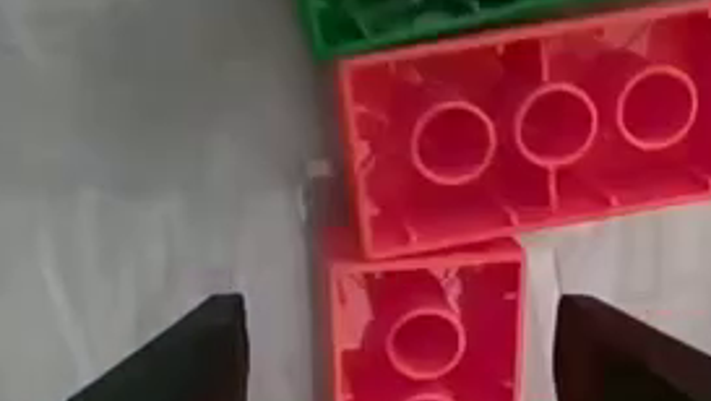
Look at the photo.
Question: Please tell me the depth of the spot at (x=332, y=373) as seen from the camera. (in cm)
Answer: I'd estimate 13.4 cm.

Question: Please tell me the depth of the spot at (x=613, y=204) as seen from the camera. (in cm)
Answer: I'd estimate 13.0 cm.

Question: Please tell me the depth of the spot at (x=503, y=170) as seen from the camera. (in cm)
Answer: I'd estimate 12.8 cm.

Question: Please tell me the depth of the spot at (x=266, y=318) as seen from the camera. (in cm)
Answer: I'd estimate 16.0 cm.

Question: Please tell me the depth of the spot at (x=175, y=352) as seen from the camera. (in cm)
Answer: I'd estimate 8.6 cm.

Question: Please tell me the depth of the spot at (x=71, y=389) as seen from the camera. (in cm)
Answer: I'd estimate 15.9 cm.

